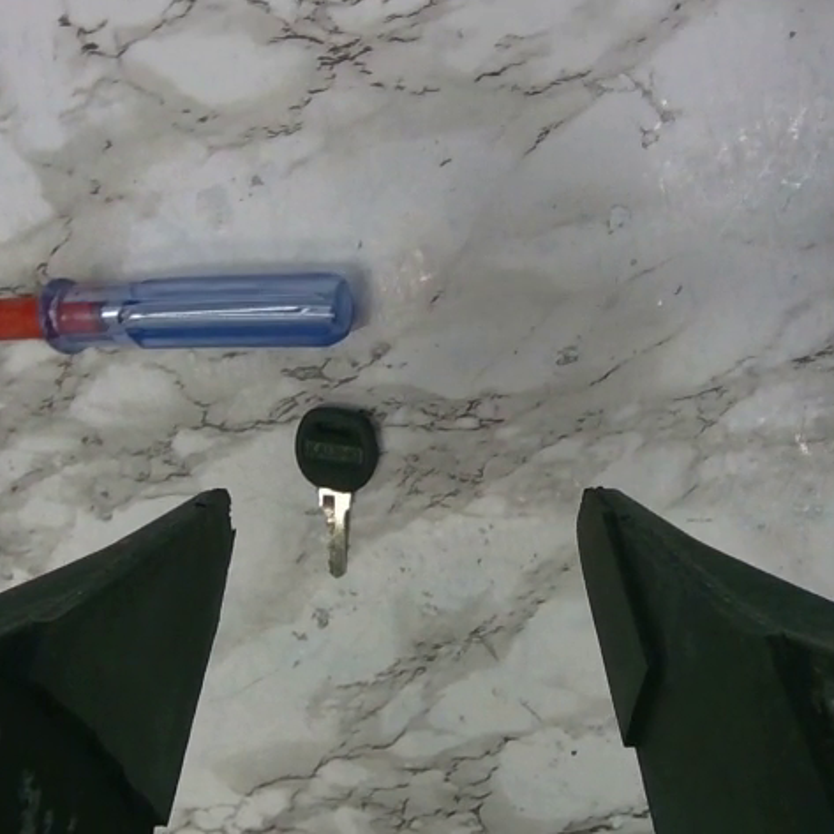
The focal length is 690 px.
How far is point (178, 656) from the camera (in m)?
0.12
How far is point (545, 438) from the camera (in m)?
0.21
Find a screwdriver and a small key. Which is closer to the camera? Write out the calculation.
Screwdriver: at (272, 309), depth: about 19.6 cm
Small key: at (337, 446), depth: about 22.1 cm
Depths: 19.6 < 22.1
Closer to the camera: screwdriver
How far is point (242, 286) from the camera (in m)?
0.20
